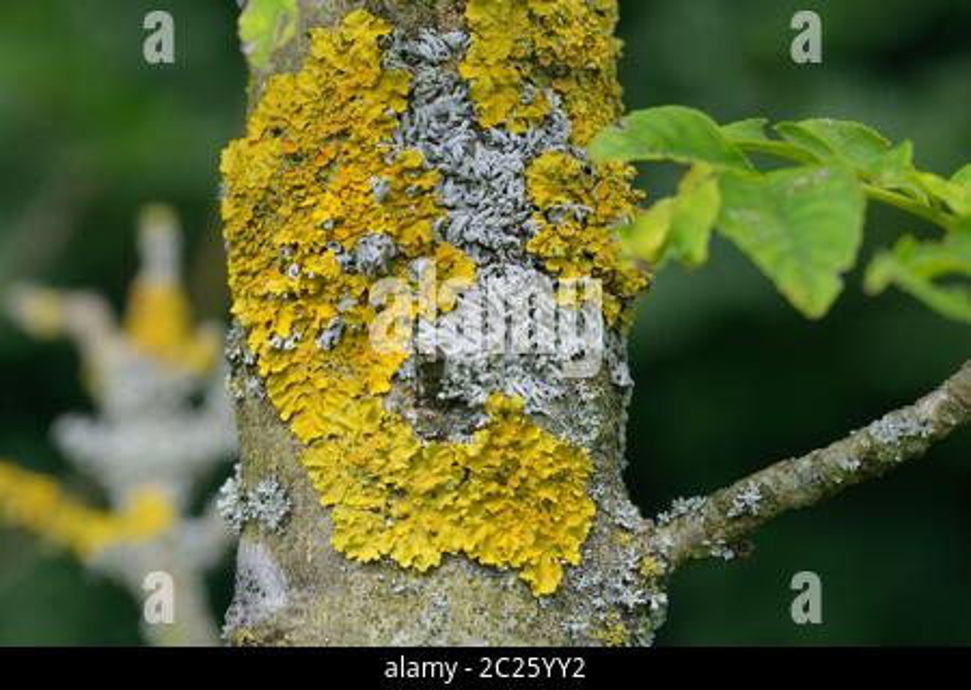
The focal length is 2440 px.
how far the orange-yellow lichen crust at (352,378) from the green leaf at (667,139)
roughly 3.8 in
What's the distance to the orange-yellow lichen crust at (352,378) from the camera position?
The camera is 20.1 in from the orange-yellow lichen crust at (352,378).
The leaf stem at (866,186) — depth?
About 18.0 in from the camera.
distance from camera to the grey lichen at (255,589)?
The camera is 20.0 in from the grey lichen at (255,589).
